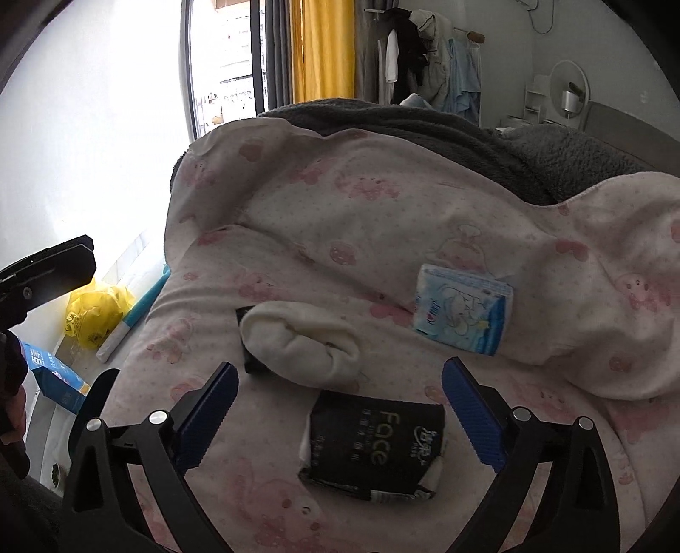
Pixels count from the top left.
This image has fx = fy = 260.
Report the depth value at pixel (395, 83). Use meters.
1.24 meters
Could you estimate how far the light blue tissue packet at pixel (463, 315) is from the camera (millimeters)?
172 millimeters
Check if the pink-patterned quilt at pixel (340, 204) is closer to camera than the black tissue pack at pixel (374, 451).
no
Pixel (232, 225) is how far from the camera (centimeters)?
34 centimeters
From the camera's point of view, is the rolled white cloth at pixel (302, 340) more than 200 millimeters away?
no
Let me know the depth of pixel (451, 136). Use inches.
10 inches
